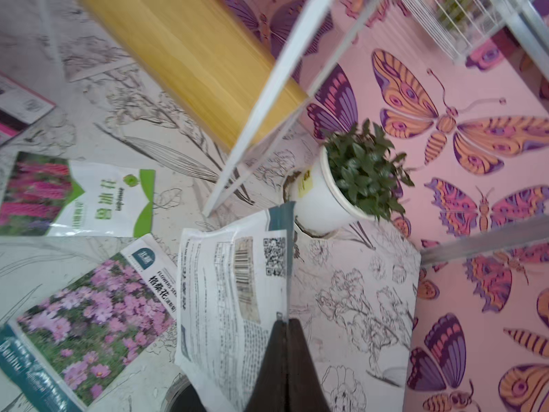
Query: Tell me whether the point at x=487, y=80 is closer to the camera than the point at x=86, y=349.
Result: no
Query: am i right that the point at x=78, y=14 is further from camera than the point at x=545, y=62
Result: yes
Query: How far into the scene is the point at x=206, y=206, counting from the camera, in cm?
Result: 36.9 cm
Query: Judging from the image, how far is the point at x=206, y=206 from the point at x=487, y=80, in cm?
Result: 54.9 cm
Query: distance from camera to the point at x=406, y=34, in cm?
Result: 42.8 cm
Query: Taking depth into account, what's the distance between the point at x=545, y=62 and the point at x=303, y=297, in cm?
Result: 53.3 cm
